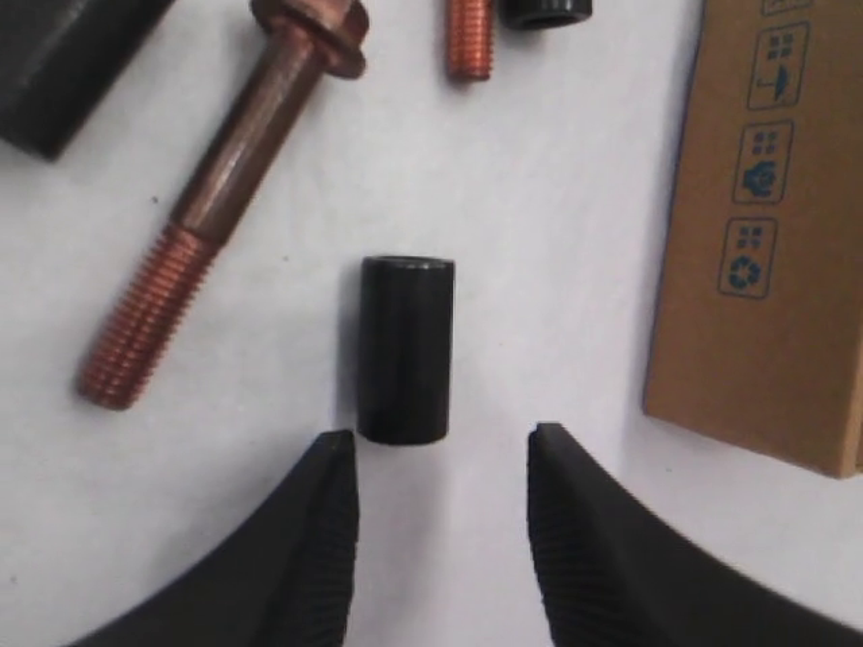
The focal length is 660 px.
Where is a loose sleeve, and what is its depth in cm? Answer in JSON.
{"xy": [406, 347], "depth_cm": 12.1}
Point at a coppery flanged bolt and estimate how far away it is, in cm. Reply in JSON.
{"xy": [221, 204], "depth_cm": 10.3}
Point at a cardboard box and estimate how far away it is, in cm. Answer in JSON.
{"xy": [769, 229], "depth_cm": 15.2}
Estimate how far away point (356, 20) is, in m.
0.106
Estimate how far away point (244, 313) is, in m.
0.118
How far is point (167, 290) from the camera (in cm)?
10.2
